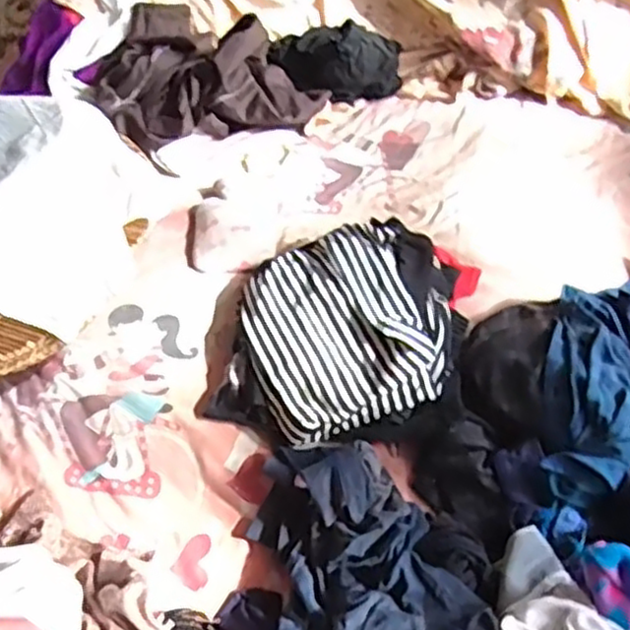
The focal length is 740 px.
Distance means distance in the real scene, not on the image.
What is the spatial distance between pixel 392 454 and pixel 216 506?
235 millimetres

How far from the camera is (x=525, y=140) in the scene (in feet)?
4.36

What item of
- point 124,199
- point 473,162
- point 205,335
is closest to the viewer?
point 124,199

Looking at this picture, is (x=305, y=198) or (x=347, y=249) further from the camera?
(x=305, y=198)

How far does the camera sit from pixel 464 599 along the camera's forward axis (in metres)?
0.73

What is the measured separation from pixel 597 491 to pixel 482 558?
16.3cm

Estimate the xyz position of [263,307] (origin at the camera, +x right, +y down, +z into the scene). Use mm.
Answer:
(-74, -10, 1062)

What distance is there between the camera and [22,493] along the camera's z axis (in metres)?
0.96

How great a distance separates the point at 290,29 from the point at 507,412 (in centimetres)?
101.0

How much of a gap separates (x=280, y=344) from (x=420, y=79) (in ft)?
2.41

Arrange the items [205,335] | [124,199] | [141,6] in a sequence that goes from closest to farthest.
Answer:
[124,199]
[205,335]
[141,6]

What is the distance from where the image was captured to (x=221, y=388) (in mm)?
1025

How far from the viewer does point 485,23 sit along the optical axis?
1432 millimetres

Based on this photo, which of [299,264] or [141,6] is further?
[141,6]

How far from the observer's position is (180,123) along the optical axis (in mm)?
1407

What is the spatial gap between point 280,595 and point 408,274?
44.4cm

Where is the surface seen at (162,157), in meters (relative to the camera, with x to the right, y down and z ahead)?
(-0.279, -0.289, 1.367)

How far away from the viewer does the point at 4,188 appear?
35.77 inches

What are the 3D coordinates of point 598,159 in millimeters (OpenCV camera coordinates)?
(491, -268, 1288)

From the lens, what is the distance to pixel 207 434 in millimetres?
999

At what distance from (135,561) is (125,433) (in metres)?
0.19

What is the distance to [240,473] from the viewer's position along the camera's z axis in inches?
37.62

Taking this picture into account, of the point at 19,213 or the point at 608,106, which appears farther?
the point at 608,106
